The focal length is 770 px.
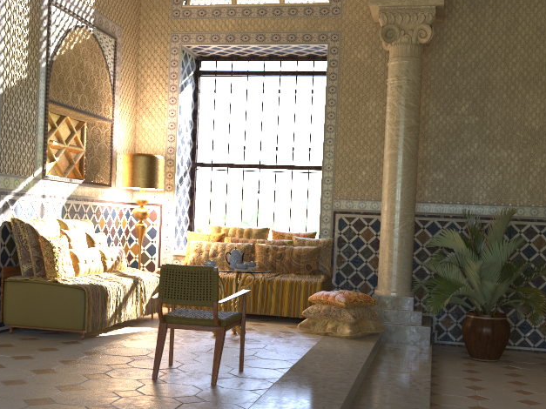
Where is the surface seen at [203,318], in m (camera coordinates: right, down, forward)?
(-0.74, 1.20, 8.10)

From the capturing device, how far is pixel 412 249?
13.1 m

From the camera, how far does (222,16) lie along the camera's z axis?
14668mm

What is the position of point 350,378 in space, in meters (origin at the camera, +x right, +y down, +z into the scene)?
(0.86, 1.93, 8.45)

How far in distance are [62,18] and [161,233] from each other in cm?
456

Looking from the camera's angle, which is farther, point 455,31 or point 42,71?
point 455,31

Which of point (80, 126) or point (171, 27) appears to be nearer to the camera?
point (80, 126)

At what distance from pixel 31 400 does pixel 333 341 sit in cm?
529

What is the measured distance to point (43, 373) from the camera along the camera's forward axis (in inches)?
313

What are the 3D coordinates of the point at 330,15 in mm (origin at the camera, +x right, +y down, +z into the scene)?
(1044, -3438, 14242)

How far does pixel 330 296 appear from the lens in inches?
464

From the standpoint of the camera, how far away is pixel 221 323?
8.02m

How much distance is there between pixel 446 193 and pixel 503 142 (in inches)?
51.7

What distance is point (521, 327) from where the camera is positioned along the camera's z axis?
527 inches

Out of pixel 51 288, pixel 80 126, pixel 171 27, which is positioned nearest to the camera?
pixel 51 288

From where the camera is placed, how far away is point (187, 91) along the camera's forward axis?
15289 millimetres

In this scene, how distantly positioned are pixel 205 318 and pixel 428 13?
723 cm

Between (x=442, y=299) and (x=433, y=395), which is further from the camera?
(x=442, y=299)

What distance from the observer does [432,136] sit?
1380 centimetres

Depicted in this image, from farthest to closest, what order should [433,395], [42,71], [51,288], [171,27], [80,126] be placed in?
[171,27] → [80,126] → [42,71] → [51,288] → [433,395]

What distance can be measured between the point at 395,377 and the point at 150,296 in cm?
449

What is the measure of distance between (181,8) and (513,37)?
20.0 feet

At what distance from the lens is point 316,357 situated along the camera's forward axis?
382 inches
